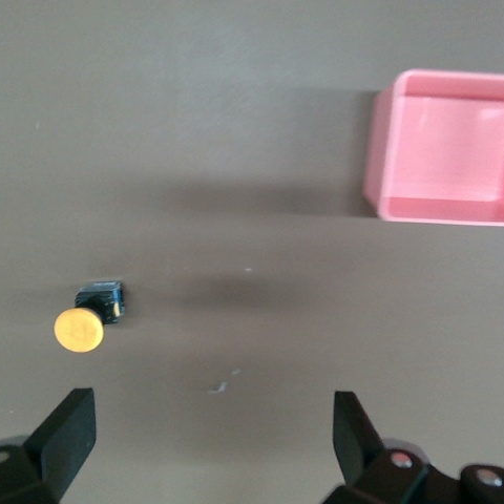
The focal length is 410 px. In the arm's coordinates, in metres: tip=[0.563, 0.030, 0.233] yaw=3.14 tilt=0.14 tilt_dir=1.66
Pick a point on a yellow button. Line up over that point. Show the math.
Yellow button: pixel (80, 329)
Going straight down, the gripper lands at: (228, 254)
Offset right in the image ≈ -0.117 m
Offset up in the image ≈ -0.039 m
Image right, in the arm's axes = (cos(yaw), sin(yaw)) = (cos(3.14), sin(3.14)) = (-1.000, 0.002)
Image up, in the arm's axes = (-sin(yaw), cos(yaw)) = (-0.002, -1.000)
Move = offset right · image right + offset up · image up = -0.117 · (-1.000, 0.002) + (-0.039) · (-0.002, -1.000) = (0.117, 0.039) m
Goal = tip + move = (0.563, 0.030) + (0.117, 0.039) = (0.680, 0.069) m
Distance to move = √(0.117² + 0.039²) = 0.123 m
Lined up to begin with (within 0.02 m)? 0.123 ≥ 0.02, so no
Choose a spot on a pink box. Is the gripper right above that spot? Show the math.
Pink box: pixel (474, 147)
Going straight down, the gripper lands at: (228, 254)
Offset right in the image ≈ 0.227 m
Offset up in the image ≈ 0.098 m
Image right, in the arm's axes = (cos(yaw), sin(yaw)) = (cos(3.14), sin(3.14)) = (-1.000, 0.002)
Image up, in the arm's axes = (-sin(yaw), cos(yaw)) = (-0.002, -1.000)
Move = offset right · image right + offset up · image up = 0.227 · (-1.000, 0.002) + 0.098 · (-0.002, -1.000) = (-0.227, -0.098) m
Goal = tip + move = (0.563, 0.030) + (-0.227, -0.098) = (0.336, -0.068) m
Distance to move = √((-0.227)² + (-0.098)²) = 0.247 m
Lined up (within 0.02 m)? 0.247 ≥ 0.02, so no
